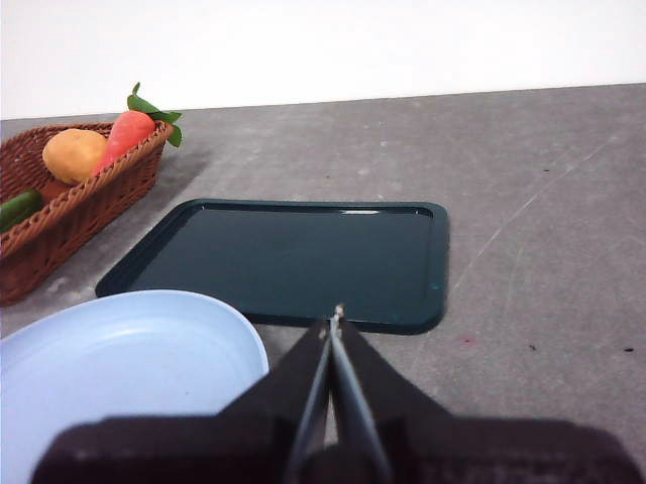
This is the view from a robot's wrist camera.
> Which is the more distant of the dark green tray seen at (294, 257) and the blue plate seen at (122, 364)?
dark green tray
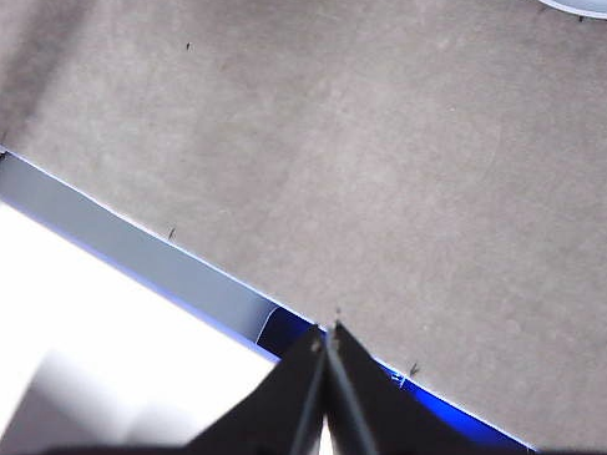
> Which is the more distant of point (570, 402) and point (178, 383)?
point (178, 383)
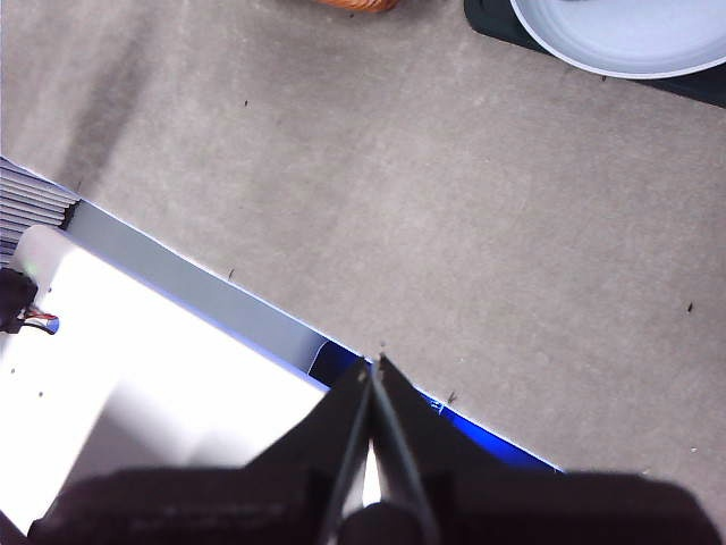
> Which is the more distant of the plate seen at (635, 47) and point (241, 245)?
point (241, 245)
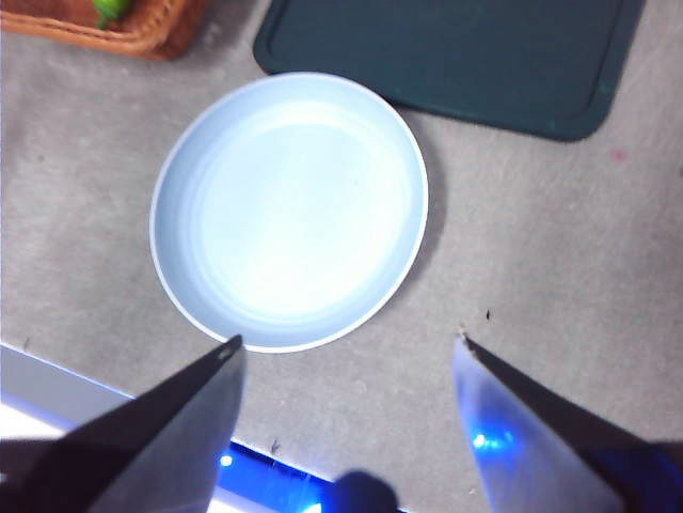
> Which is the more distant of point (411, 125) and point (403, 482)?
point (411, 125)
